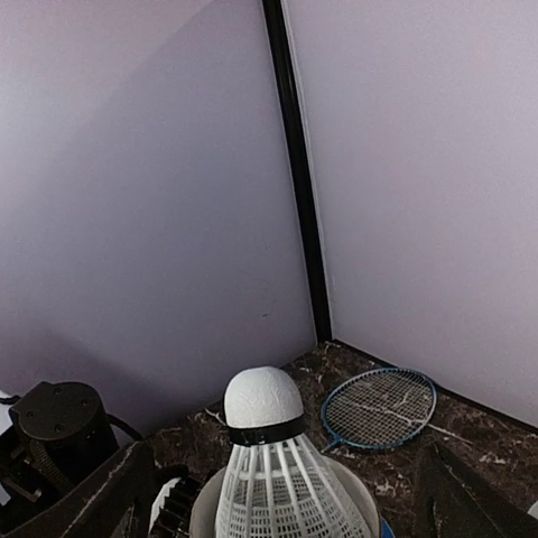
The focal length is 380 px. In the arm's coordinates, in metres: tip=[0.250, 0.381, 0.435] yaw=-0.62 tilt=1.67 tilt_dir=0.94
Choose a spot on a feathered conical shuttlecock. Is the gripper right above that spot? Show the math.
Feathered conical shuttlecock: at (281, 492)
Where the gripper would land: (301, 536)
Offset right in the picture ≈ -0.005 m
Offset up in the picture ≈ 0.012 m
Picture right, in the arm's axes = (cos(yaw), sin(yaw)) = (cos(-0.62), sin(-0.62)) = (0.814, -0.581)
Picture up, in the arm's axes = (-sin(yaw), cos(yaw)) = (0.581, 0.814)
Move = offset right × picture right + offset up × picture up = -0.005 × (0.814, -0.581) + 0.012 × (0.581, 0.814) = (0.003, 0.013) m
New position = tip + move = (0.250, 0.381) + (0.003, 0.013) = (0.253, 0.394) m
Length of the move = √(0.003² + 0.013²) = 0.013 m
Lined up (within 0.02 m)? 0.013 < 0.02, so yes
